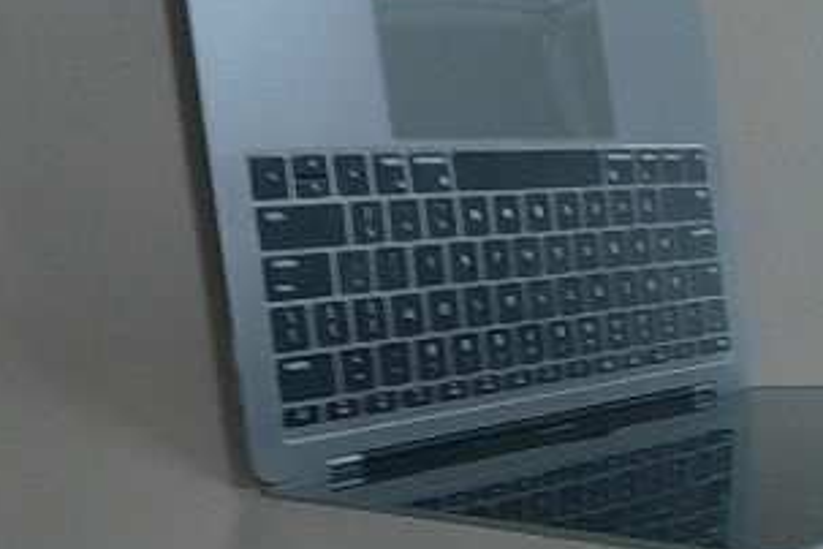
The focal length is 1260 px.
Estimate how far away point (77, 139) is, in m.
0.421
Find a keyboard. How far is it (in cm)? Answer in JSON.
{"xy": [438, 281], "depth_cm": 50.3}
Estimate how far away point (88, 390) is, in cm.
41.7
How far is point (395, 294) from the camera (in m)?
0.489
